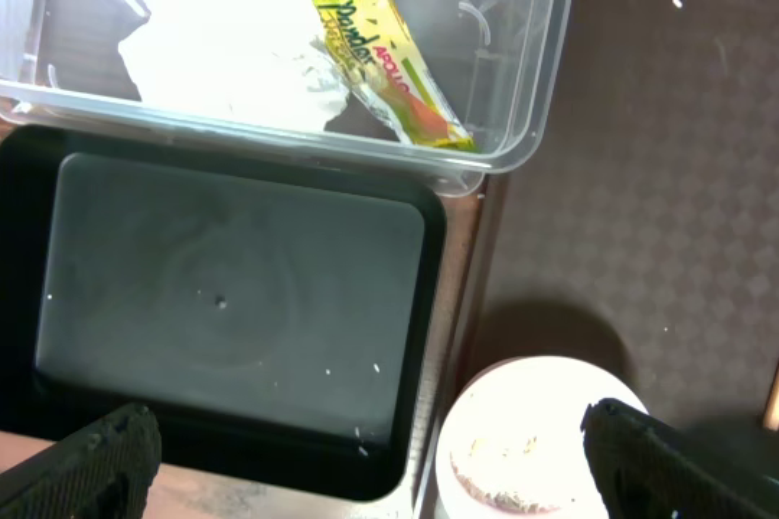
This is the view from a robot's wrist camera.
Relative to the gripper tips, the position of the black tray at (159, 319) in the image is higher.
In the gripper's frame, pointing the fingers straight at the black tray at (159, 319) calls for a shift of 13.9 centimetres to the left and 10.1 centimetres down.
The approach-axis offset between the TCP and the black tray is 19.3 centimetres.
